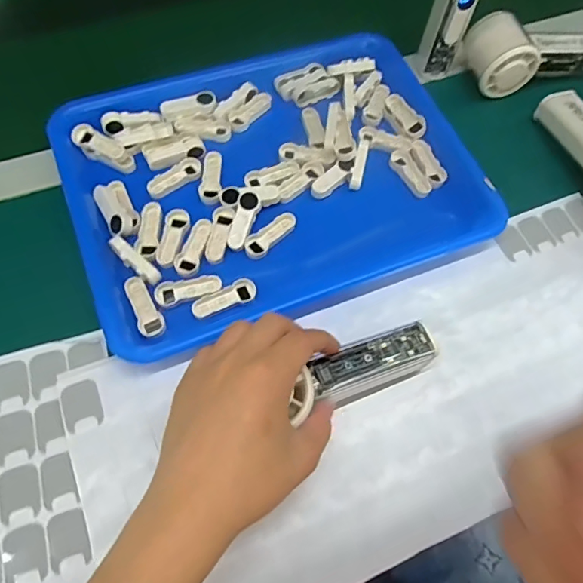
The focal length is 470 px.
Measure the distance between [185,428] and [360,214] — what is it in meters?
0.252

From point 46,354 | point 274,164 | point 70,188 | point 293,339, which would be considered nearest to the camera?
point 293,339

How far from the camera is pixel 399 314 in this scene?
1.238 ft

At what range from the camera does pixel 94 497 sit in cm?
30.5

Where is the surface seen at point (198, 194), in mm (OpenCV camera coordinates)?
(-79, -83, 405)

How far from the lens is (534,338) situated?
37.4cm

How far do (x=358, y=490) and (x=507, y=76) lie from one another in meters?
0.408

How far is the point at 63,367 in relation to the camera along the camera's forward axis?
0.339 metres

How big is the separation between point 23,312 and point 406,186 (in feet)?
1.618

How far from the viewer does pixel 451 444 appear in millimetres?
334

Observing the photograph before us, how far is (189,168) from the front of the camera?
16.47 inches

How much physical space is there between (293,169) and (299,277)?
100 millimetres

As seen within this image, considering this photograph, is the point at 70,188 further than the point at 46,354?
Yes

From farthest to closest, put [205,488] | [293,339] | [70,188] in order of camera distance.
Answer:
[70,188]
[293,339]
[205,488]

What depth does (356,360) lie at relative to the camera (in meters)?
0.318

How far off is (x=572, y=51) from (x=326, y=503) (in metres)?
0.488

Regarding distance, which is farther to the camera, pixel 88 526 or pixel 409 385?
pixel 409 385

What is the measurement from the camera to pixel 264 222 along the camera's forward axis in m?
0.396

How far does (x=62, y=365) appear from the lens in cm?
33.9

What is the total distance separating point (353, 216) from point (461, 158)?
11.0 centimetres

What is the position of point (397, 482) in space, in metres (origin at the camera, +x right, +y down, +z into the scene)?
(0.073, 0.131, 0.323)

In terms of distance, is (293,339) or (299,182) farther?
(299,182)

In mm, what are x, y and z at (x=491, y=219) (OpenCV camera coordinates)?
(170, -61, 401)
